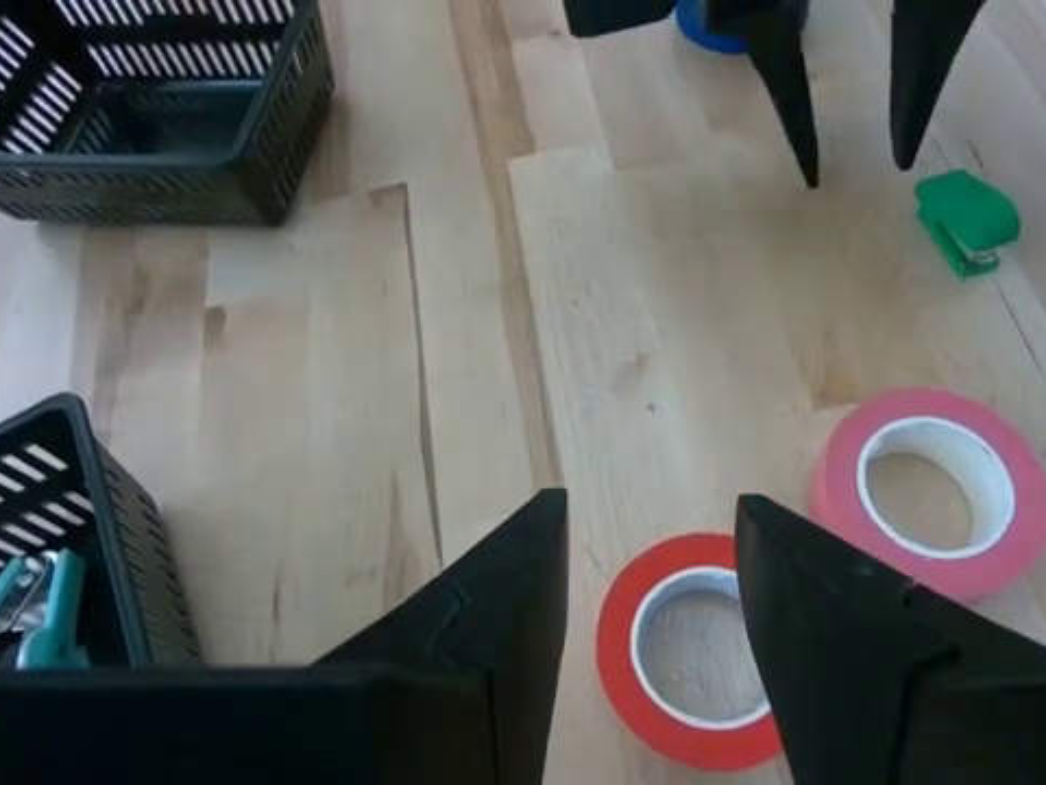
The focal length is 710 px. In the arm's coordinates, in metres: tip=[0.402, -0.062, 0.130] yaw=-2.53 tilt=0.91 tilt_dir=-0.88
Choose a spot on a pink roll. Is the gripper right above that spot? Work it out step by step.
Pink roll: at (931, 491)
Where the gripper would land: (664, 671)
Offset right in the picture: about 0.087 m
Offset up in the picture: about 0.051 m
Picture right, in the arm's axes = (cos(yaw), sin(yaw)) = (cos(-2.53), sin(-2.53)) = (-0.819, -0.574)
Picture up, in the arm's axes = (-sin(yaw), cos(yaw)) = (0.574, -0.819)
Move = offset right * picture right + offset up * picture up = 0.087 * (-0.819, -0.574) + 0.051 * (0.574, -0.819) = (-0.042, -0.092) m
Goal = tip + move = (0.402, -0.062) + (-0.042, -0.092) = (0.360, -0.154) m
Distance to move = sqrt((-0.042)^2 + (-0.092)^2) = 0.101 m
Lined up (within 0.02 m)? 0.101 >= 0.02, so no
